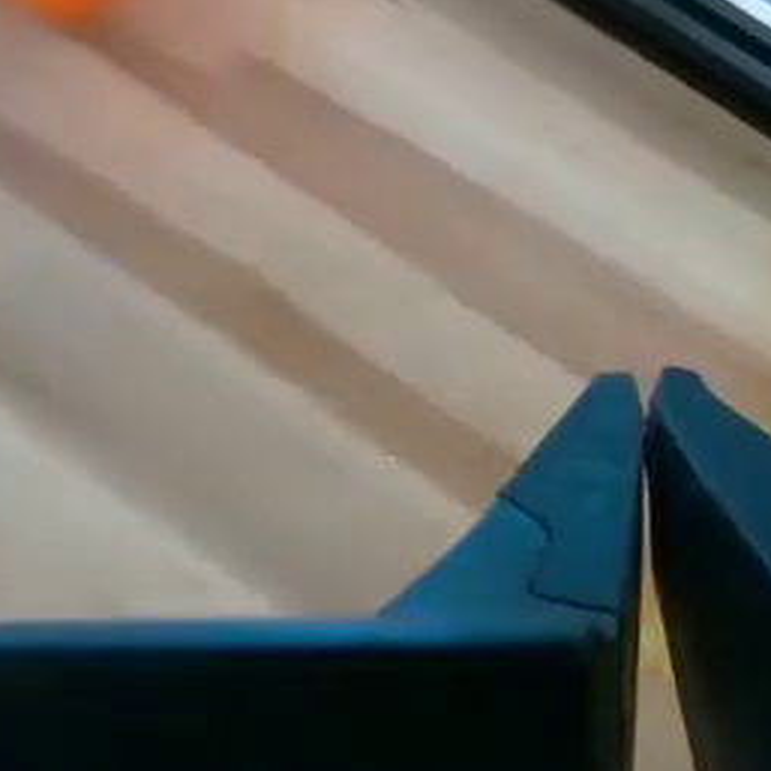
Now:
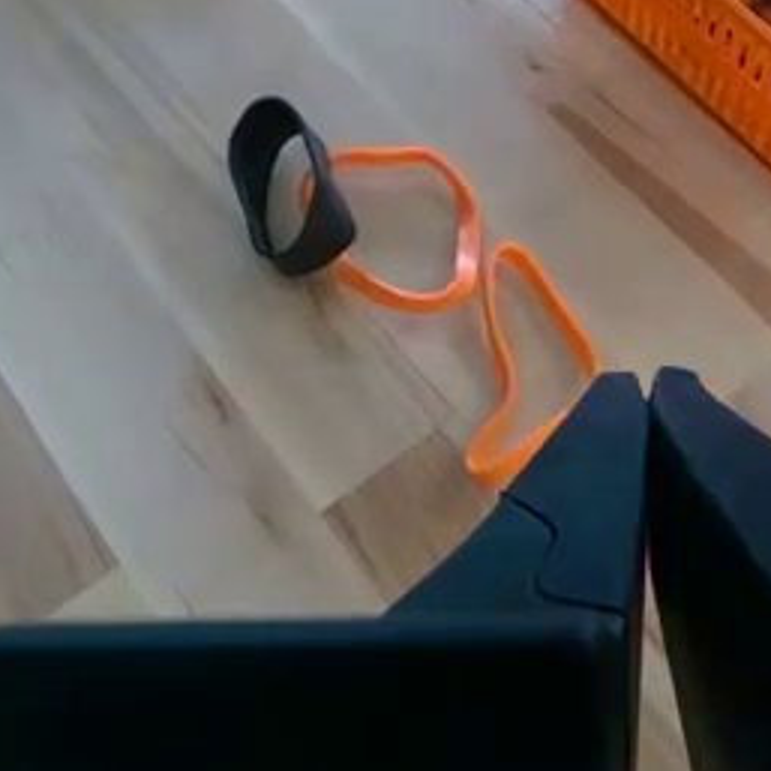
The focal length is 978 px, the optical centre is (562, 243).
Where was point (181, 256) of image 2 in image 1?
out of view
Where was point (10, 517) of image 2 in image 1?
out of view
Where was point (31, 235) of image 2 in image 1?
out of view
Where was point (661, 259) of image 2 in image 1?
out of view
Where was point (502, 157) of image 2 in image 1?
out of view
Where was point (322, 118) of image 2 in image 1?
out of view
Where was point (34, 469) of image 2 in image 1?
out of view
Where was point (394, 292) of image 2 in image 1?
out of view
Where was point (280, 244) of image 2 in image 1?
out of view
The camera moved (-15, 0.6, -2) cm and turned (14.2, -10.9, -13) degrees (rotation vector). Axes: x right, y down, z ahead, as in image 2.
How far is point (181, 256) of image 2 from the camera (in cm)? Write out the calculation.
In image 1: out of view, so can't triangulate
Estimated depth ~ 28.1 cm
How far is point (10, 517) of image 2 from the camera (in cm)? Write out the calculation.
In image 1: out of view, so can't triangulate
Estimated depth ~ 23.6 cm
